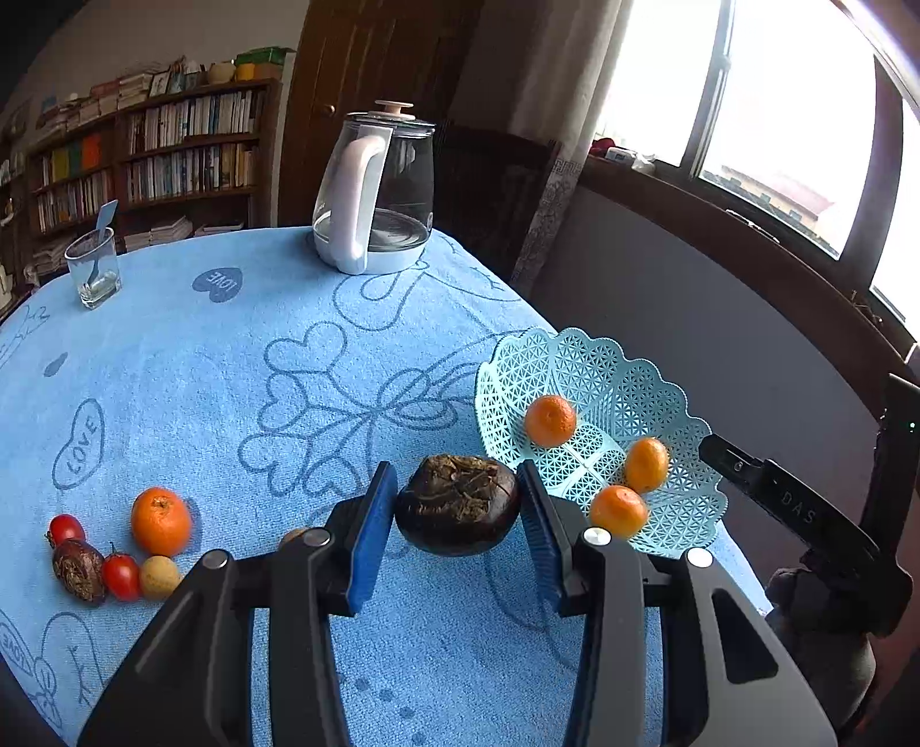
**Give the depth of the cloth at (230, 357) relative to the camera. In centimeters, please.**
25 centimeters

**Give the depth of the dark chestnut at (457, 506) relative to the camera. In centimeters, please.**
10 centimeters

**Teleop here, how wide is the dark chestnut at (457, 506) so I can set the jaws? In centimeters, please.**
4 centimeters

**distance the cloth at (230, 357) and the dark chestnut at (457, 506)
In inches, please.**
10 inches

